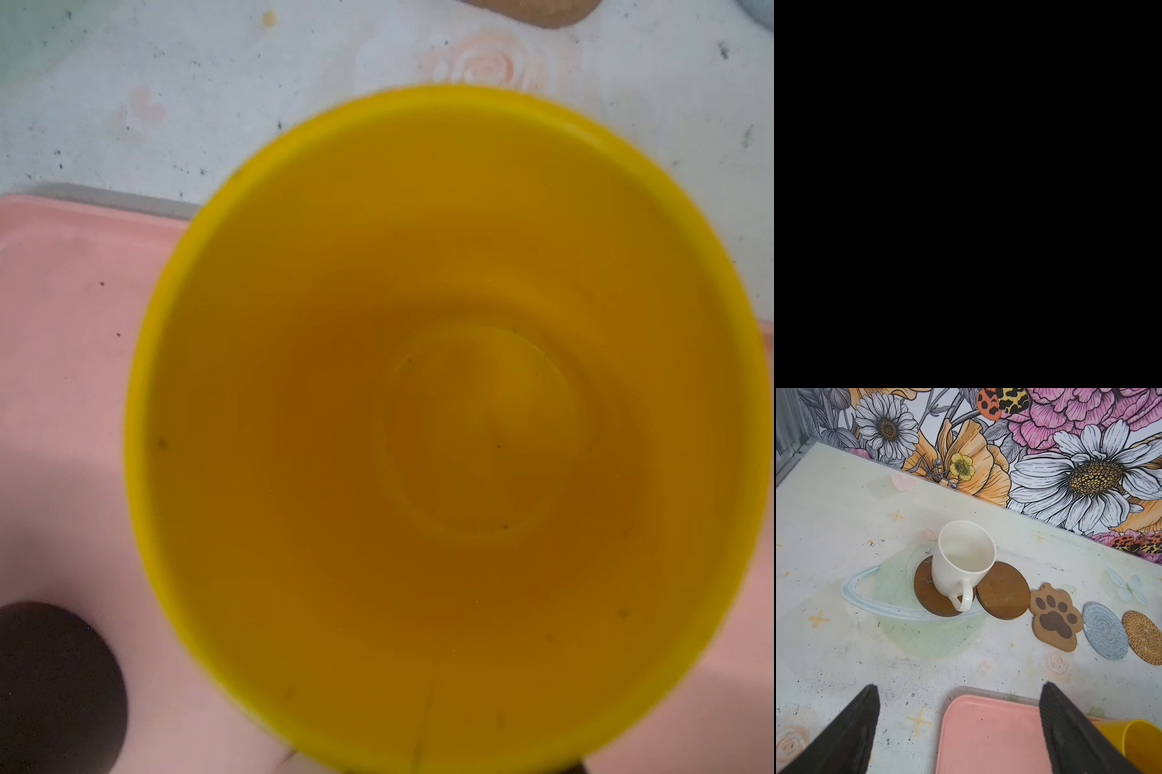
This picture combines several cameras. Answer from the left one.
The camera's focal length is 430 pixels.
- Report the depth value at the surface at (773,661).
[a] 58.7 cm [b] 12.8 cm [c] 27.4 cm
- b
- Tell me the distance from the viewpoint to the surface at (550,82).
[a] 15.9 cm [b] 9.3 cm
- a
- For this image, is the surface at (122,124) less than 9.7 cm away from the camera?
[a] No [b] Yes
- a
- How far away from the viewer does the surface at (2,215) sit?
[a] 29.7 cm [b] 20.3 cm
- b
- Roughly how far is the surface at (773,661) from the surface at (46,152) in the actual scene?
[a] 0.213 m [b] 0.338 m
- b
